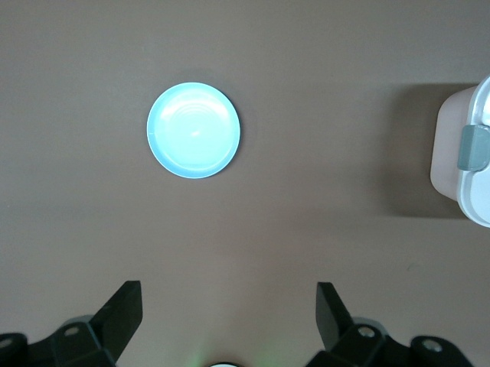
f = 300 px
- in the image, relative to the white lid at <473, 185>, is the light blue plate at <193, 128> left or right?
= left
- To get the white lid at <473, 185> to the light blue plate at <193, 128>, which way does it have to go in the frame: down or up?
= up
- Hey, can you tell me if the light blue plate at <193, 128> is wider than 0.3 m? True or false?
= false
